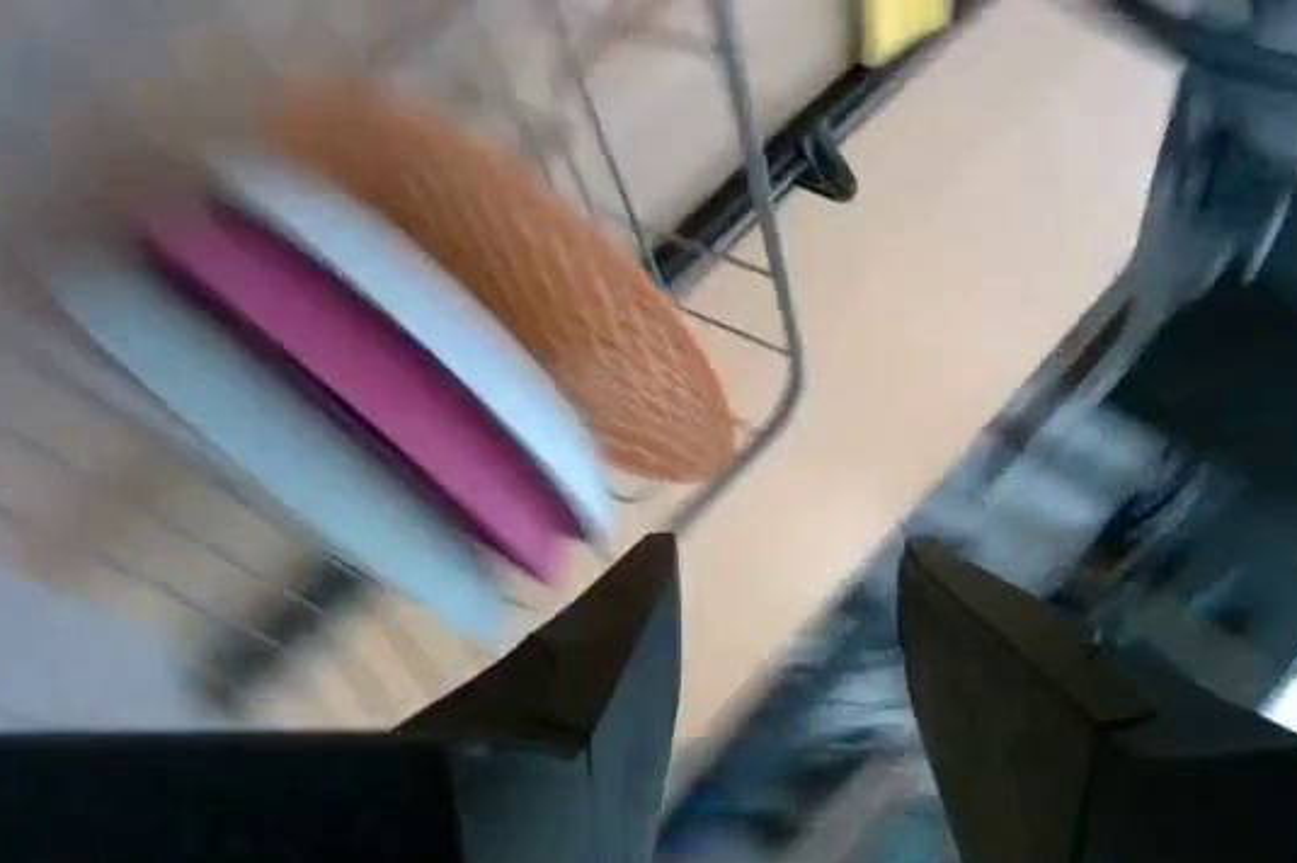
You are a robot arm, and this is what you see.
**Question:** Set the gripper width for the pink plate at 250,275: how wide is it?
**Answer:** 26 millimetres.

**Question:** Could you tell me whether the white plate at 229,396 would fit into a gap 60 millimetres wide?
**Answer:** Yes.

**Question:** How long is the pink plate at 250,275 from one end to the other?
**Answer:** 145 millimetres.

**Question:** The white plate at 229,396: how long?
**Answer:** 159 millimetres.

